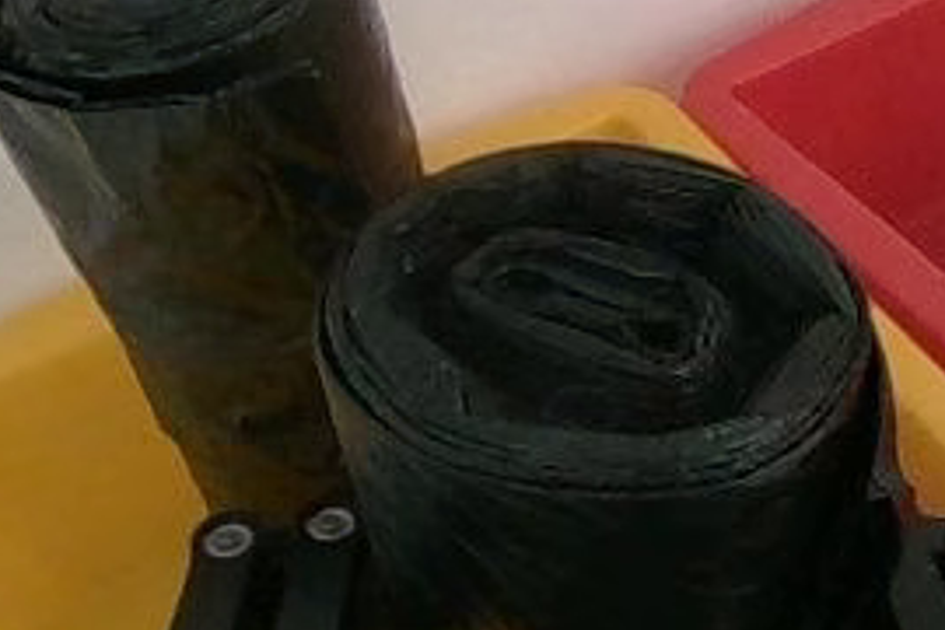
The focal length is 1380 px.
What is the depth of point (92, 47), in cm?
14.9
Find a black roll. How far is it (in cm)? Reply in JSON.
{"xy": [180, 64], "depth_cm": 14.5}
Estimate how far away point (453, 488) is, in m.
0.121
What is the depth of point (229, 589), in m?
0.145
